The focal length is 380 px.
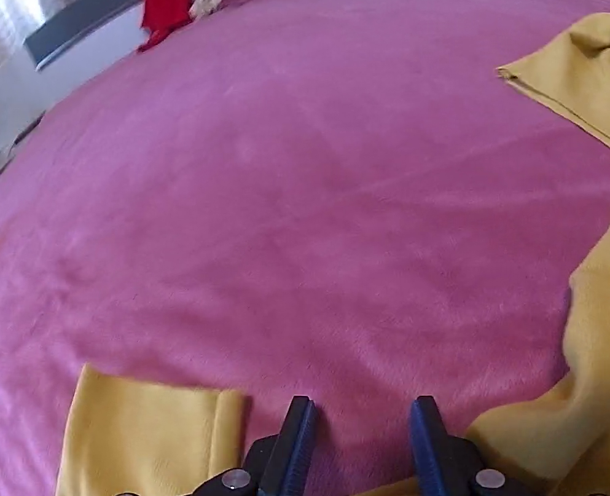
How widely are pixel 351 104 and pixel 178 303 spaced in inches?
6.74

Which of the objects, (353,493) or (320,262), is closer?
(353,493)

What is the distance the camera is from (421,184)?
17.1cm

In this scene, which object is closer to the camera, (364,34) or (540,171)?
(540,171)

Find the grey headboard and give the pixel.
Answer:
(82, 26)

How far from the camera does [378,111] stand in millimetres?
233

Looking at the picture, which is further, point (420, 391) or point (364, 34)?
point (364, 34)

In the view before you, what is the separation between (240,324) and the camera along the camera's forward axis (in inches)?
5.80

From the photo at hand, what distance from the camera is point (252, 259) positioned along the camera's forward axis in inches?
6.69

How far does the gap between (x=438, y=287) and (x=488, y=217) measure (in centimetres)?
4.3

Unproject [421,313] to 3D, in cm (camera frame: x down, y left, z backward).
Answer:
(2.2, -4.0, -12.6)

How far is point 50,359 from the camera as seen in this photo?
178 mm

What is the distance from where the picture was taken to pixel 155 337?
0.16 meters

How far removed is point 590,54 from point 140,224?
1.071 feet

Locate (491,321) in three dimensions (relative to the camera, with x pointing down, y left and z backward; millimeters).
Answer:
(23, -62, -116)

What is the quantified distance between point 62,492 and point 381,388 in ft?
0.44

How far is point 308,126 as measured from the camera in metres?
0.24

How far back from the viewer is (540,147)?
0.17m
